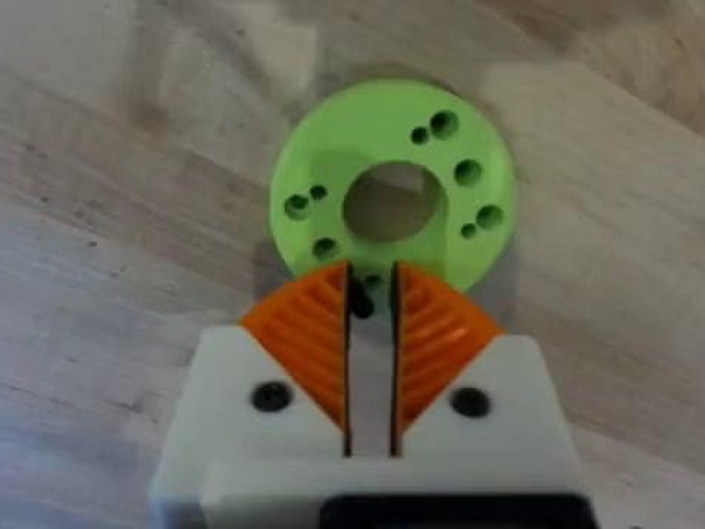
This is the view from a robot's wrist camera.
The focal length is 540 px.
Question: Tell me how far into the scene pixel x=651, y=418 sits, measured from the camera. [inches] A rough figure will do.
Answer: 11 inches

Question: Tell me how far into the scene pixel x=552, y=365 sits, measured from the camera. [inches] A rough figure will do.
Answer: 10 inches

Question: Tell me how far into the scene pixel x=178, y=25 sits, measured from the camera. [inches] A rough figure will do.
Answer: 7 inches

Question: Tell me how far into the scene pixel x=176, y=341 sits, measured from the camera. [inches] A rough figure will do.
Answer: 9 inches

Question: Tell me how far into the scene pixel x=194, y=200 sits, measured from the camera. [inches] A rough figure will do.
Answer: 8 inches

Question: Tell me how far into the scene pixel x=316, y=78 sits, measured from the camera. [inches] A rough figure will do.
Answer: 8 inches

